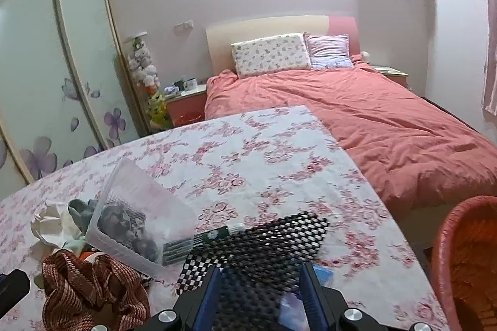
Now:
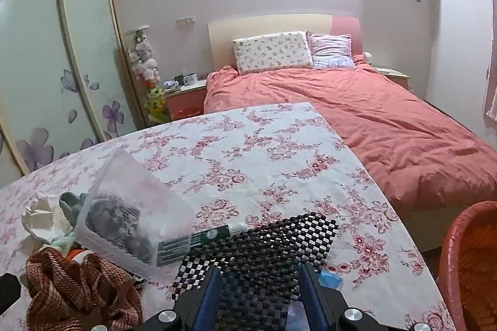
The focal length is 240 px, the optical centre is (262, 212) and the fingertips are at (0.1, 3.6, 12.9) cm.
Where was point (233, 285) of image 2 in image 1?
[232, 279]
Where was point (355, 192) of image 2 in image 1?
[348, 192]
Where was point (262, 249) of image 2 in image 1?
[258, 246]
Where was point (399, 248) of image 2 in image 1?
[389, 243]
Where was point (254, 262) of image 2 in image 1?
[251, 258]
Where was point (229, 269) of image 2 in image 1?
[228, 265]
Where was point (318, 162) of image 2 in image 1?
[313, 164]
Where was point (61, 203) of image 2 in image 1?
[70, 209]
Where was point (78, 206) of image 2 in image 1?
[86, 212]
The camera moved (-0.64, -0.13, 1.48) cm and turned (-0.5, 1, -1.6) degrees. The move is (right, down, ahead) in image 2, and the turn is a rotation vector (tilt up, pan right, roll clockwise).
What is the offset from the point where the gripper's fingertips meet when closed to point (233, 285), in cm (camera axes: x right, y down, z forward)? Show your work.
Same point in image 1: (232, 279)
Lens distortion: small
Without the rotation = (232, 279) rotated by (0.5, -1, 1.6) degrees = (226, 276)
Shift in y = 276 - 285 = -9 px, too small to triangulate
Depth ≈ 13.9 cm
Right of the camera ≈ -1.8 cm
Down from the camera ≈ 4.4 cm
Offset = (right, down, depth) - fingertips = (-1.8, 4.4, 13.9) - (0.1, 3.6, 12.9) = (-1.9, 0.8, 1.0) cm
Would closing now pinch that exact spot? maybe
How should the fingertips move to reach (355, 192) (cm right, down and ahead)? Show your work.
Same point in image 1: (348, 192)
Lens distortion: too large to triangulate
Depth ≈ 22.5 cm
Right of the camera ≈ 9.3 cm
Down from the camera ≈ -2.0 cm
Offset = (right, down, depth) - fingertips = (9.3, -2.0, 22.5) - (0.1, 3.6, 12.9) = (9.2, -5.6, 9.6) cm
Would closing now pinch that exact spot? no
